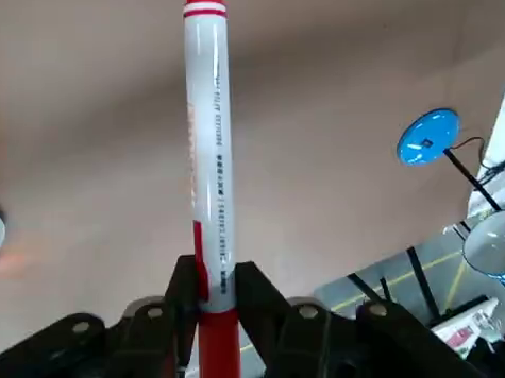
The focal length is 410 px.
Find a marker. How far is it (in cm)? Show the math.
Location: (206, 56)
Endpoints: (191, 185), (230, 184)
Size in pixels = sqrt((230 - 191)^2 + (185 - 184)^2) = 39 px
True size: about 1.4 cm
Depth = focal length * true size / size in pixels = 410 * 1.4 / 39 = 14.7 cm
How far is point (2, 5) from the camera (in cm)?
43.1
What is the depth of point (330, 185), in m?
0.834
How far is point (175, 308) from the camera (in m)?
0.115
